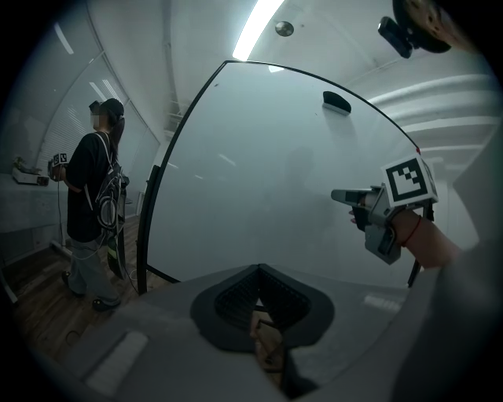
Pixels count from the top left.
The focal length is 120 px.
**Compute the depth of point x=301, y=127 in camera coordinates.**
approx. 0.310 m

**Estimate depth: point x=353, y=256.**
approx. 0.281 m

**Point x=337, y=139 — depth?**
approx. 0.307 m

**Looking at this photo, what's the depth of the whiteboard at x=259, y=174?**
approx. 0.300 m

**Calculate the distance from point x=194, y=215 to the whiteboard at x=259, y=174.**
approx. 0.203 m

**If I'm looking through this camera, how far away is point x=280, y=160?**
approx. 0.303 m

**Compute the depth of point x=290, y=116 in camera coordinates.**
approx. 0.314 m

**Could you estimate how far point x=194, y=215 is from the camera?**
approx. 0.293 m

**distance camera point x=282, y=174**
approx. 0.299 m

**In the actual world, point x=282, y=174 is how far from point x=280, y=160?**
approx. 0.042 m

